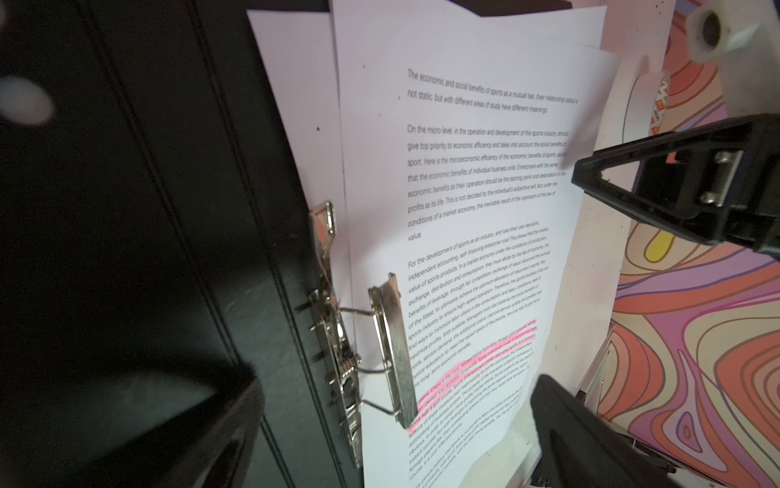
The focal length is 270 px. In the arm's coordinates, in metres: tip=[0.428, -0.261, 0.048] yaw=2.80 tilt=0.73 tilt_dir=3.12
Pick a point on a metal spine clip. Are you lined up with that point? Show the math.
Metal spine clip: pixel (342, 360)
Spot straight below the gripper: (347, 357)
Error right in the picture ≈ -0.001 m
Error up in the picture ≈ -0.001 m
Picture right, in the arm's axes = (cos(yaw), sin(yaw)) = (cos(2.80), sin(2.80)) = (-0.942, 0.335)
Picture up, in the arm's axes = (-sin(yaw), cos(yaw)) = (-0.335, -0.942)
Move = error right × picture right + error up × picture up = -0.001 × (-0.942, 0.335) + (-0.001) × (-0.335, -0.942) = (0.001, 0.001) m
Target = tip + move = (0.428, -0.261) + (0.001, 0.001) = (0.429, -0.260) m
Distance to move = √(0.001² + 0.001²) = 0.001 m
Lined up (within 0.02 m)? 0.001 < 0.02, so yes
